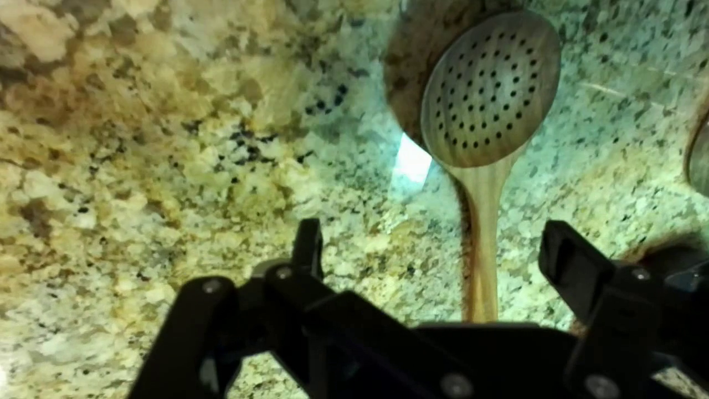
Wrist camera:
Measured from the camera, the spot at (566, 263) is 14.2 cm away.
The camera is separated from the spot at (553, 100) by 23.6 cm.
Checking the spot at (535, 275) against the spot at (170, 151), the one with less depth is the spot at (170, 151).
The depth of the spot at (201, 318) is 9.5 cm.
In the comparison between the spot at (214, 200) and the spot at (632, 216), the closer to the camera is the spot at (214, 200).
